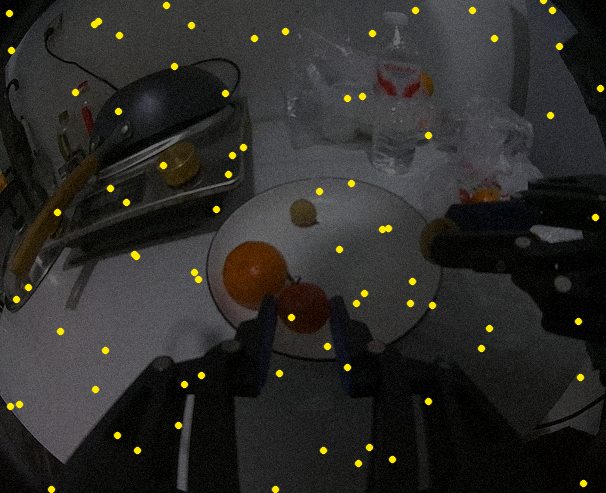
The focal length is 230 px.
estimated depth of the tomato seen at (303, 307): 11.0 centimeters
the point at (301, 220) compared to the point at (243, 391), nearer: the point at (243, 391)
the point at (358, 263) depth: 18.3 centimeters
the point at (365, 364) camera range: 7.3 centimeters
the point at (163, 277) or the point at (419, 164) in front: the point at (163, 277)
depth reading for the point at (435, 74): 46.3 centimeters
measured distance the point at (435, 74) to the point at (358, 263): 68.8 centimeters
